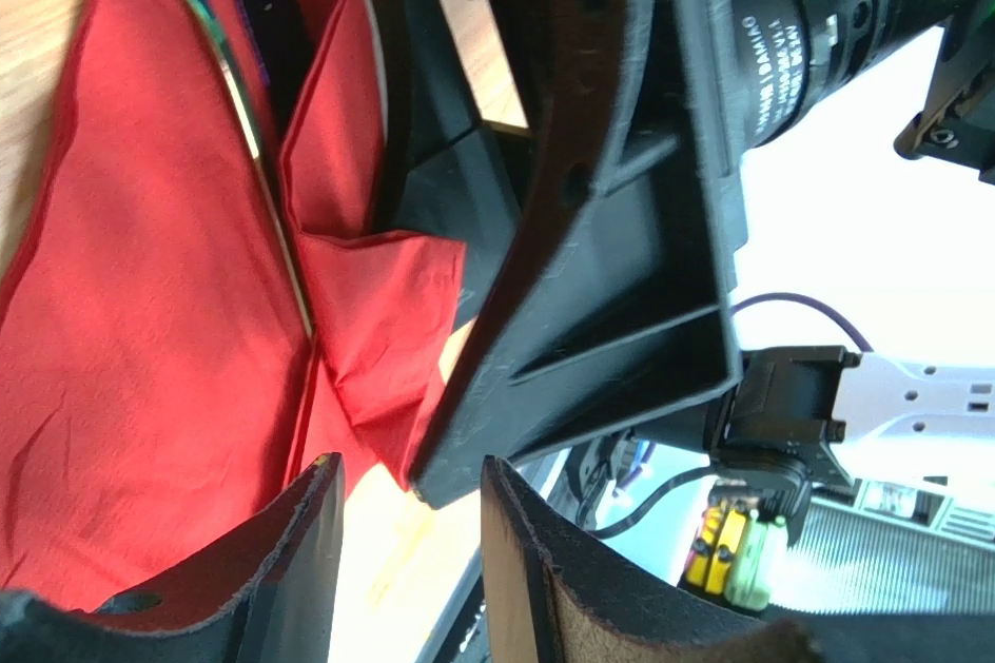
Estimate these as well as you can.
What's the lateral misalignment of the thin plastic utensils at pixel (264, 172) relative to the jaws (cm)? Return JSON. Positive means right. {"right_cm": -3.9}
Please estimate how far the thin plastic utensils at pixel (264, 172) lies ahead of the gripper tips along its pointing axis. (Unit: cm) Return JSON. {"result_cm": 7.3}
